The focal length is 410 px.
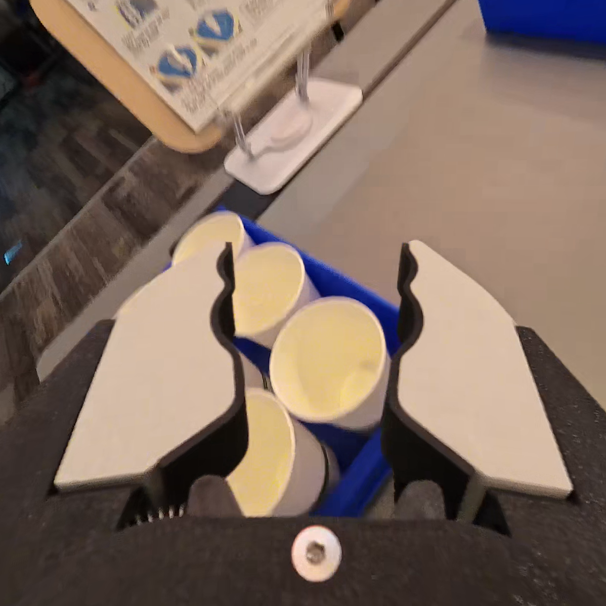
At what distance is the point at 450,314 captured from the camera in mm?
94

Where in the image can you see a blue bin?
(353,460)

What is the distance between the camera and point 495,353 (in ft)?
0.275

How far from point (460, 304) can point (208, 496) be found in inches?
2.68

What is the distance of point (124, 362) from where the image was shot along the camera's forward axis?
0.083 metres

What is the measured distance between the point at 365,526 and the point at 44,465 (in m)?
0.049

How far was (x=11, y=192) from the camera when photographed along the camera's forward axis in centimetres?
367.9

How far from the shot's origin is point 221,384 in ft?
0.257

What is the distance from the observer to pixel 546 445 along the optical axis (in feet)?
0.221

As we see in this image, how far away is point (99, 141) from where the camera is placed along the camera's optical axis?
323.2 centimetres

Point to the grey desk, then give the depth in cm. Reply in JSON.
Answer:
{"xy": [571, 203], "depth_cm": 36.8}

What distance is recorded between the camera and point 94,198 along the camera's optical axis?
2.739 meters

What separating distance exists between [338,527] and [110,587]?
27 millimetres

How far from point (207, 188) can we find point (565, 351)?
1.890 feet

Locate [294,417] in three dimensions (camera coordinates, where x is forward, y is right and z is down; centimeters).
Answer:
(28.3, -0.4, 7.5)

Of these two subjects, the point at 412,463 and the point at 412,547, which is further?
the point at 412,463

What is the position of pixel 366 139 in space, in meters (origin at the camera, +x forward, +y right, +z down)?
(0.552, 0.092, -0.233)
